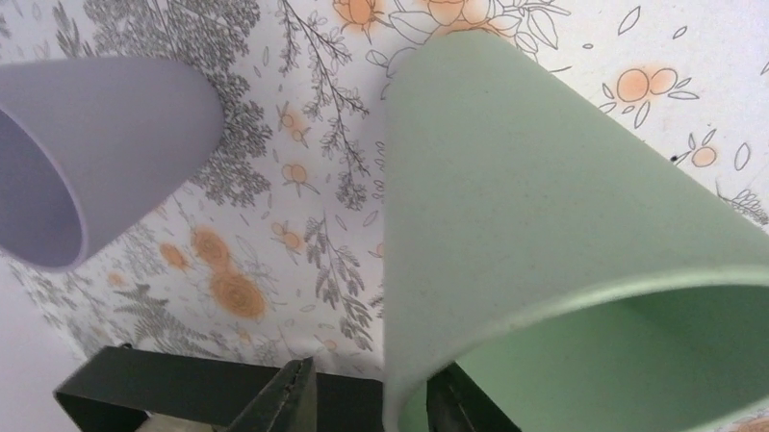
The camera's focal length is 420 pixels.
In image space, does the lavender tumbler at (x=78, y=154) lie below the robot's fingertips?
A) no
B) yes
A
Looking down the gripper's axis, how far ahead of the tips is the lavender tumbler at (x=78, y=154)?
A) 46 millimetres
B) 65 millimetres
B
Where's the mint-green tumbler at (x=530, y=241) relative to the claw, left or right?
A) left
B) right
B
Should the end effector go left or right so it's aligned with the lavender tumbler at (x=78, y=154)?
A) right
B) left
B
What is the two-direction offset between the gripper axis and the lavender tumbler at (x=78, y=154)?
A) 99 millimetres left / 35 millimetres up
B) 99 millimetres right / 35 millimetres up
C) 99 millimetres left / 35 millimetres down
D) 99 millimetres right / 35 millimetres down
A
